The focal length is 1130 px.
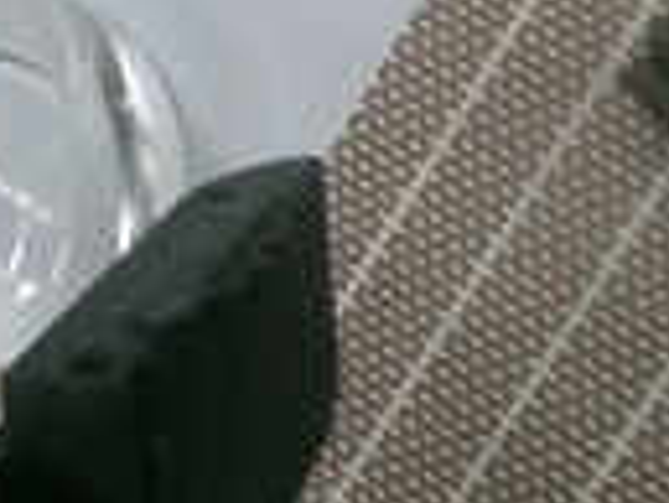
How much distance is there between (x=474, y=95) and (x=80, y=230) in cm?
5.7

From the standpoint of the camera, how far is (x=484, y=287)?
13.8cm

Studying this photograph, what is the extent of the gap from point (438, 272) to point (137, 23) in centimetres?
5.4

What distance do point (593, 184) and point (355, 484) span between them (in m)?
0.048

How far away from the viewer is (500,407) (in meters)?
0.137

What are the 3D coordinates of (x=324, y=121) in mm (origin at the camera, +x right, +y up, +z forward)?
(-1, 17, 147)

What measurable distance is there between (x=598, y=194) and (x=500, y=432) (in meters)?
0.031

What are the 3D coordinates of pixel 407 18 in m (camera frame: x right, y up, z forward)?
(0.009, 0.029, 0.142)

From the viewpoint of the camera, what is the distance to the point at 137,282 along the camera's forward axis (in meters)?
0.081

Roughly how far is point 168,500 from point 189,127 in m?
0.089

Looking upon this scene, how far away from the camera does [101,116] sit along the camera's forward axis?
0.159 m

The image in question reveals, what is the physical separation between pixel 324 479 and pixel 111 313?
0.247 ft

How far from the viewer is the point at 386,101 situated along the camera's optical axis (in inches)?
5.61

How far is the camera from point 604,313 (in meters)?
0.131

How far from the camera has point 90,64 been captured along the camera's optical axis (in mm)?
160

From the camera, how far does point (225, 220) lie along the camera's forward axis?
3.55 inches

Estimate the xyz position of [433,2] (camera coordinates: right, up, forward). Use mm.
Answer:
(12, 31, 139)

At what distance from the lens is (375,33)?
0.143m
